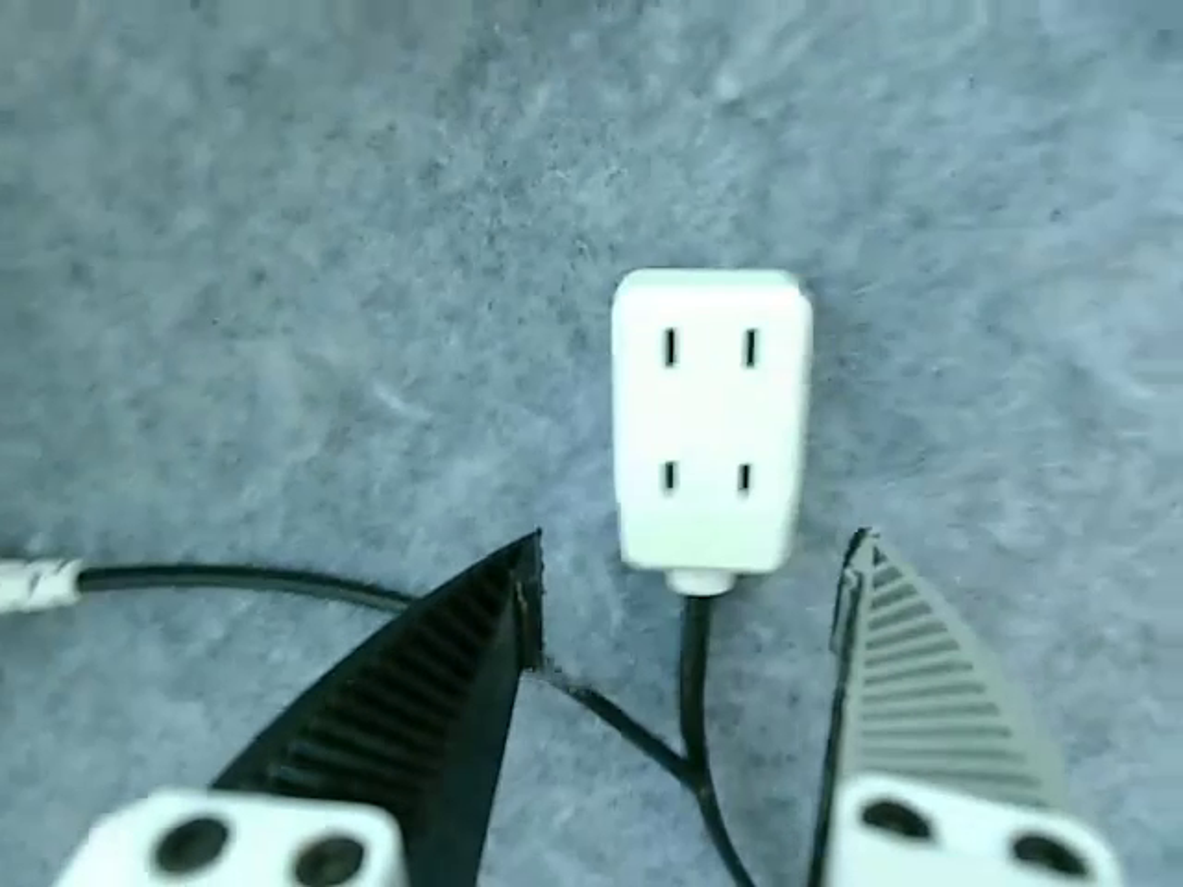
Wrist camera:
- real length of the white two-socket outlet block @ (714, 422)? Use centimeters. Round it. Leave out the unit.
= 5
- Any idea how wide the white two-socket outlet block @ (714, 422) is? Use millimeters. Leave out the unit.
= 31
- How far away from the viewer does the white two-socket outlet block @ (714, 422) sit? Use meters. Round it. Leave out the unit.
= 0.13
